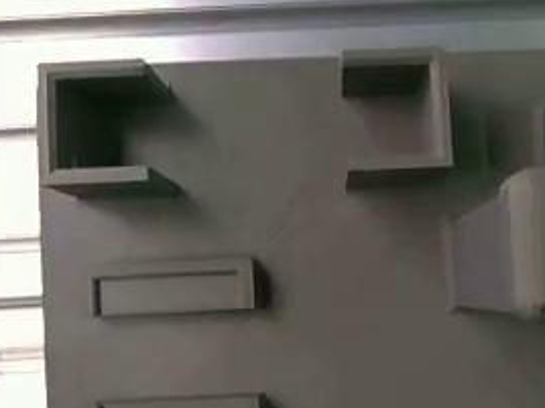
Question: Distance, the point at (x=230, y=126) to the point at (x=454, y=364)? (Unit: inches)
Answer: 4.5 inches

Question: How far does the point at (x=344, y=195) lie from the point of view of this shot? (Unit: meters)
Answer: 0.283 meters

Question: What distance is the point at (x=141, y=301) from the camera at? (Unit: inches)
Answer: 10.9 inches

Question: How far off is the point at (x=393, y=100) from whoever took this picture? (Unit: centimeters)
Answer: 28.3 centimeters

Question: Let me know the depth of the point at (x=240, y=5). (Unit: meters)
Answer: 0.301 meters

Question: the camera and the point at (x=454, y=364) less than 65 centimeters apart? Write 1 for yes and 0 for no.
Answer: 1

